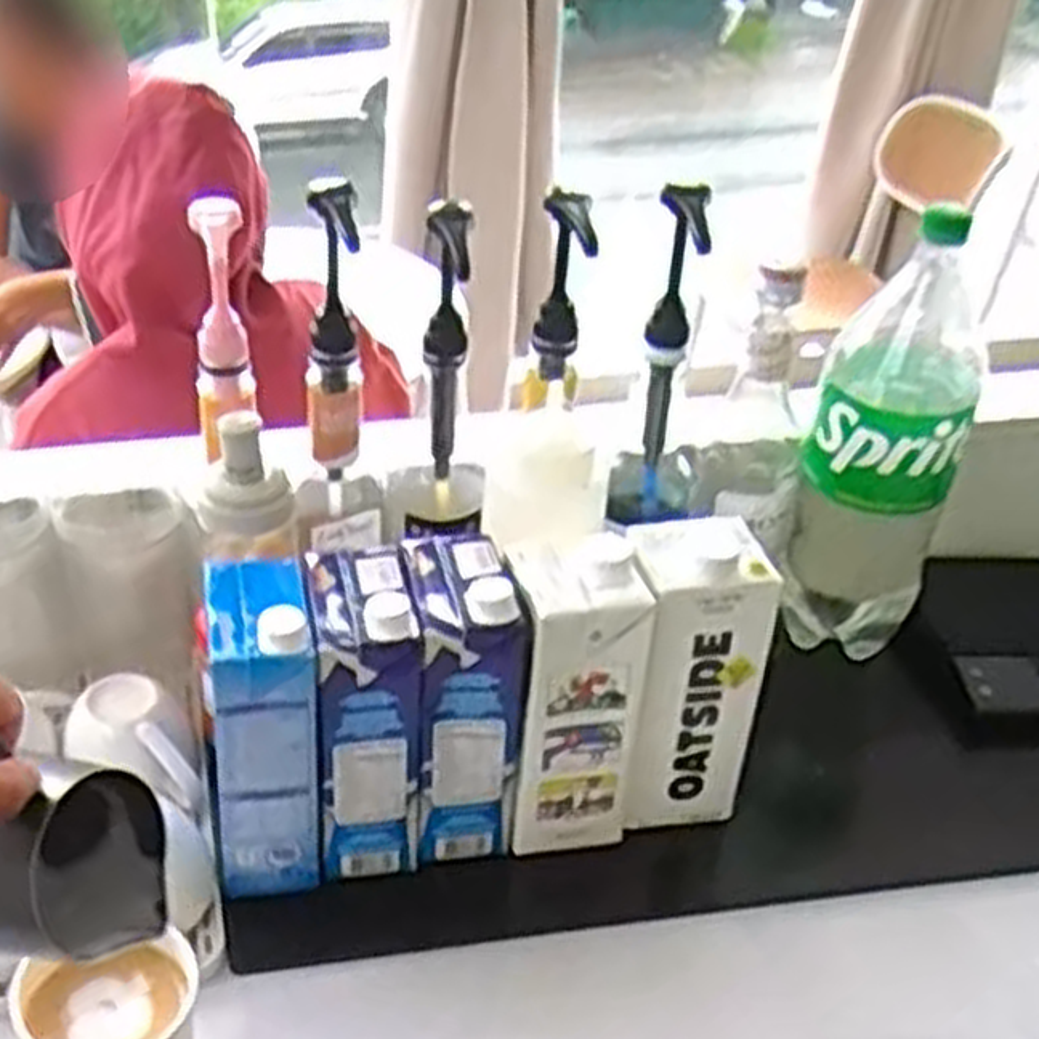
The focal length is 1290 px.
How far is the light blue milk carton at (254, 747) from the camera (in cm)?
78.3
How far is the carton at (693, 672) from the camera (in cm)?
82.1
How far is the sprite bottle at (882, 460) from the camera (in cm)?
91.2
